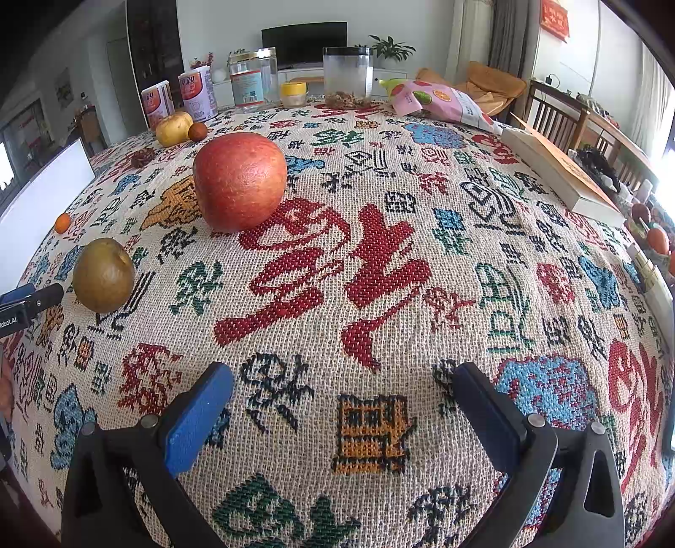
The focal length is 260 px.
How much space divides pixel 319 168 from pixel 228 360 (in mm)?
185

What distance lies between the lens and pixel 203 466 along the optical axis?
0.270 ft

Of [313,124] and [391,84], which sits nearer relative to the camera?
[313,124]

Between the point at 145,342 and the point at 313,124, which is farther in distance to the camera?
the point at 313,124

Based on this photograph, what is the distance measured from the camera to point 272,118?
1.110 feet

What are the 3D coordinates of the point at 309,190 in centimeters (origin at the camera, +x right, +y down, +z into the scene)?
(-2.4, -7.7, 18.9)

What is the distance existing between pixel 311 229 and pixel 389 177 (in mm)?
79

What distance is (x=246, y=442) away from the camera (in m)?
0.09

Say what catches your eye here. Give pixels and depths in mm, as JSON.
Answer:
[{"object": "table", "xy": [422, 295], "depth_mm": 136}, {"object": "red apple", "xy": [239, 181], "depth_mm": 123}]

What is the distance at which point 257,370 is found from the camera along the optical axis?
11.1cm

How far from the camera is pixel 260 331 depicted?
124 mm

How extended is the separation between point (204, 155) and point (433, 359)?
16.5 centimetres

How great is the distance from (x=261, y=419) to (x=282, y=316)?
5.2 cm

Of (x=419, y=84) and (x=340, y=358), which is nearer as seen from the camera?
(x=340, y=358)

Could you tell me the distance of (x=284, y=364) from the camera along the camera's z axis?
4.45 inches

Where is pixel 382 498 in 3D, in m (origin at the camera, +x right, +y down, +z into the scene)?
(0.016, 0.082, 0.077)

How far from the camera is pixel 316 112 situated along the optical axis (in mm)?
346

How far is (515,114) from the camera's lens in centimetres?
143.8
